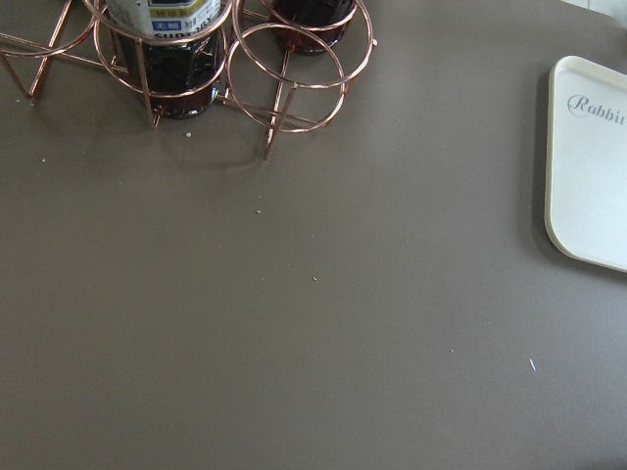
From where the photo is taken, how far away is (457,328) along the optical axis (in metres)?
0.38

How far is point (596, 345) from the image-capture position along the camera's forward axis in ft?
1.36

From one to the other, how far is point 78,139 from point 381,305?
26.6cm

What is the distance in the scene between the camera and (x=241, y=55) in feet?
1.29

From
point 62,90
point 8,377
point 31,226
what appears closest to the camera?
point 8,377

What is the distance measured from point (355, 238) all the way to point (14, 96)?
0.918ft

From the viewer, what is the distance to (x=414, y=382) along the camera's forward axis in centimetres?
36.2

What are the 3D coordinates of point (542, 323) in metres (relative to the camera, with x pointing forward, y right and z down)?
(0.406, 0.203, 0.077)

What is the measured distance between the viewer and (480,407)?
0.37 metres

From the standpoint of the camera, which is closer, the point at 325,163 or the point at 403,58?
the point at 325,163

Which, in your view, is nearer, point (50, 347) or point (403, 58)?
point (50, 347)

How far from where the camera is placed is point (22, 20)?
1.147ft

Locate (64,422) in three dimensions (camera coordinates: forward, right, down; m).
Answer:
(0.294, -0.162, 0.120)

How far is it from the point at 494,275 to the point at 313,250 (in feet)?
0.55

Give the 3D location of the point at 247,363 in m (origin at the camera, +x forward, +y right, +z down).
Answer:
(0.333, -0.049, 0.092)

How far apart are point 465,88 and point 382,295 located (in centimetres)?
22.8

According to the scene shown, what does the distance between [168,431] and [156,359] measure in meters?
0.05

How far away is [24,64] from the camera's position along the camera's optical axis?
343 mm

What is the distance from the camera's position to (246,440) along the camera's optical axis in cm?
32.0

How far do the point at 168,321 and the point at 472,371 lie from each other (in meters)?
0.25

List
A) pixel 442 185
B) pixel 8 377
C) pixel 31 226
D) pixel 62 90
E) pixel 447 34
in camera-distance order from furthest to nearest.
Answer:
1. pixel 447 34
2. pixel 442 185
3. pixel 62 90
4. pixel 31 226
5. pixel 8 377

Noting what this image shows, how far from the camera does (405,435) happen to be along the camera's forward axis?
0.35m

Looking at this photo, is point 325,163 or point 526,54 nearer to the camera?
point 325,163
